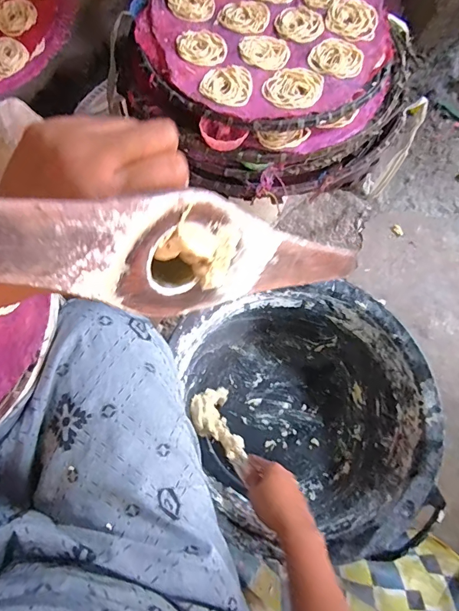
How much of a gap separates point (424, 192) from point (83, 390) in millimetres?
907

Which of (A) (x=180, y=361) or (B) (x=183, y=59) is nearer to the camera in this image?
(B) (x=183, y=59)

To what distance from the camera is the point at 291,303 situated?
74.7 centimetres

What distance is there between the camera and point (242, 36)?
56.3cm

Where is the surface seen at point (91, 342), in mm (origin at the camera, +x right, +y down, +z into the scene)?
(-161, 43, 465)

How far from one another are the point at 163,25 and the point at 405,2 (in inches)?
36.10

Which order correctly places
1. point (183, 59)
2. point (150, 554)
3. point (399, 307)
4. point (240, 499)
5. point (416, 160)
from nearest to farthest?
1. point (150, 554)
2. point (183, 59)
3. point (240, 499)
4. point (399, 307)
5. point (416, 160)

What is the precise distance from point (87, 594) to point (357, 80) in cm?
65.4

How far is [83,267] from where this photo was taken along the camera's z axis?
163 millimetres

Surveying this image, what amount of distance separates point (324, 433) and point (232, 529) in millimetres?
278

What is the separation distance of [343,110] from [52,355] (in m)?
0.47

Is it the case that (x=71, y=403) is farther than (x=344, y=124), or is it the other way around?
(x=344, y=124)

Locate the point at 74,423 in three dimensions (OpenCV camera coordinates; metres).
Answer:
(-0.170, 0.130, 0.440)

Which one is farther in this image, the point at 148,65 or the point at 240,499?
the point at 240,499

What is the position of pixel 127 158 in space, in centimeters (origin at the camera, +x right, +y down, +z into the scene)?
(-4.7, -6.8, 18.1)

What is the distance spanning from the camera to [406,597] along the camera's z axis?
634mm

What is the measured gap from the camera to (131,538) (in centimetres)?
41.9

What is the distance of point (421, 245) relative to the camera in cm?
92.8

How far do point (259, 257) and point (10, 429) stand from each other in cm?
38.5

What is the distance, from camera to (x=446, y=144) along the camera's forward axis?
1037mm

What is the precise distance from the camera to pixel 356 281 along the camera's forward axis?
35.20 inches

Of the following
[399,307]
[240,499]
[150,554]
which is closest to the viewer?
[150,554]

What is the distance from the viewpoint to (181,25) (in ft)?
1.84
